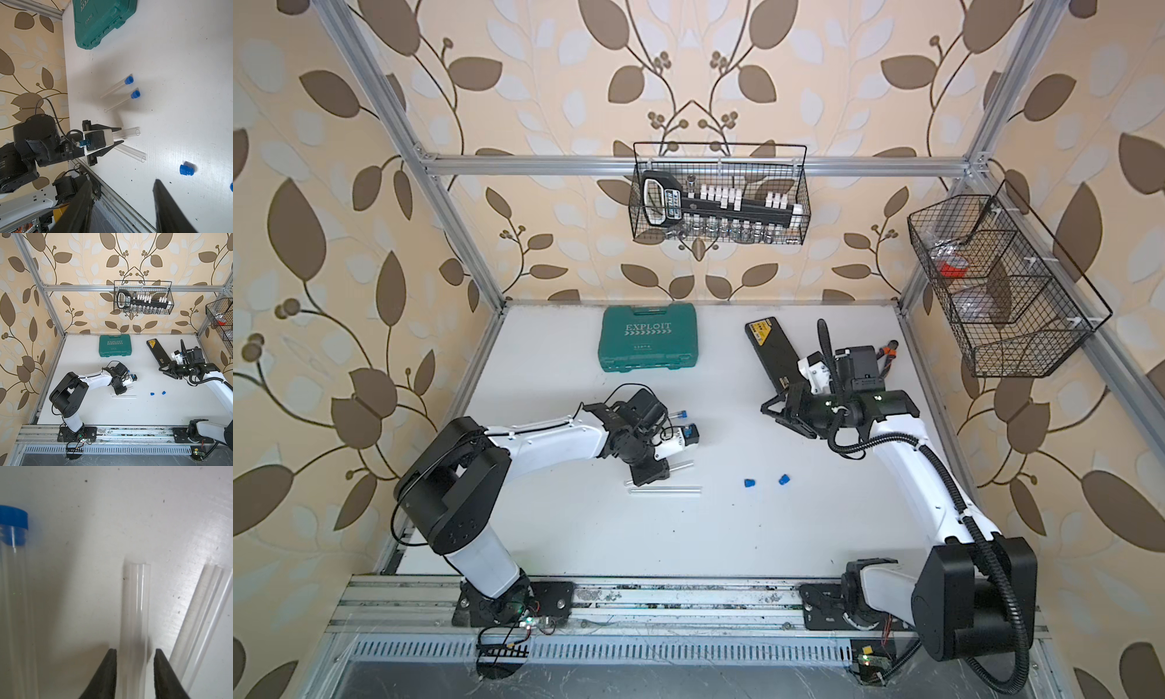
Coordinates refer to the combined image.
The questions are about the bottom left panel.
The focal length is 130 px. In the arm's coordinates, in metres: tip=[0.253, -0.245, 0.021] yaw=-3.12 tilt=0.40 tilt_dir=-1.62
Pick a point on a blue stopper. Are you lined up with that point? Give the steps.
Blue stopper: at (10, 516)
Spot straight below the gripper: (135, 649)
Error right in the picture ≈ -0.078 m
Error up in the picture ≈ 0.090 m
Picture right, in the arm's axes = (cos(yaw), sin(yaw)) = (cos(-3.12), sin(-3.12)) = (-1.000, -0.022)
Picture up, in the arm's axes = (-sin(yaw), cos(yaw)) = (0.022, -1.000)
Move = error right × picture right + error up × picture up = -0.078 × (-1.000, -0.022) + 0.090 × (0.022, -1.000) = (0.080, -0.088) m
New position = tip + move = (0.253, -0.245) + (0.080, -0.088) = (0.333, -0.333) m
Distance to move = √(0.080² + (-0.088)²) = 0.119 m
Lined up (within 0.02 m)? 0.119 ≥ 0.02, so no
